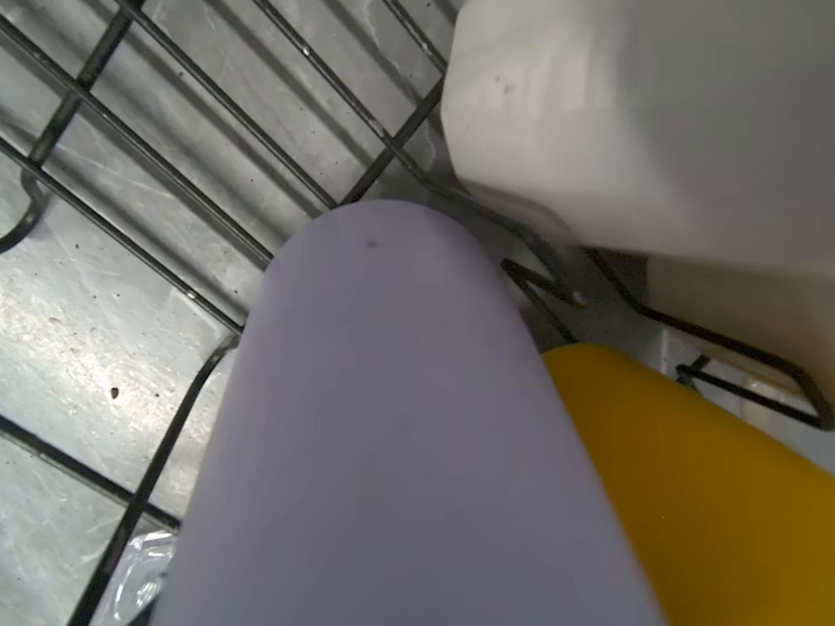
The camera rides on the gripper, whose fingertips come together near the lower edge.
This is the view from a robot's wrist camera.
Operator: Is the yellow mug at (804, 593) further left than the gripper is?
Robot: No
